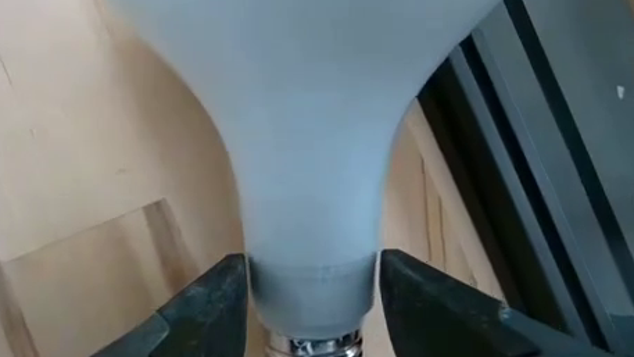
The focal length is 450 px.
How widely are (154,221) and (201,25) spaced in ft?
0.225

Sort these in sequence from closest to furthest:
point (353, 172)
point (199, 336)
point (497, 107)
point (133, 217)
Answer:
point (199, 336) < point (353, 172) < point (133, 217) < point (497, 107)

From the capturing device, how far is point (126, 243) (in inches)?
4.69

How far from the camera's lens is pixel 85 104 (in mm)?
121

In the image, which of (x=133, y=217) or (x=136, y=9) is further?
(x=133, y=217)

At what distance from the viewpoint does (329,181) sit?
0.305ft

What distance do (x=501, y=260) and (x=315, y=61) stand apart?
127 mm

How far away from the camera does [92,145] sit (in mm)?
120

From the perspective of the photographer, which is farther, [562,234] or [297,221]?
[562,234]

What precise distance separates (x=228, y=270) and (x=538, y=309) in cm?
13.1

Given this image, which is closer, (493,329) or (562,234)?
(493,329)

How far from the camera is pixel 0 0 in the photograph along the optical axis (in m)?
0.116

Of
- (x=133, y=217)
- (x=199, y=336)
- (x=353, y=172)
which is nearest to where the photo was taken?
(x=199, y=336)

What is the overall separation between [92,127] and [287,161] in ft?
0.217

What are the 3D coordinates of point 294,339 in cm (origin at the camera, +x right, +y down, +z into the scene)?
(-0.5, 3.7, 10.1)

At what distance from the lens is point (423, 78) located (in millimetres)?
89

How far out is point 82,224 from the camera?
4.52 inches

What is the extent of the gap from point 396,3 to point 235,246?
85 millimetres

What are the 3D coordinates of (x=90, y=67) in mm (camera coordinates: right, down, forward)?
(-65, -32, 124)

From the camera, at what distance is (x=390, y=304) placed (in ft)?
0.323

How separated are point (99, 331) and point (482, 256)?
135mm

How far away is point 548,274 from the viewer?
169 mm

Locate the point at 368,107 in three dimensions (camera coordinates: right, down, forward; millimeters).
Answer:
(9, -13, 86)
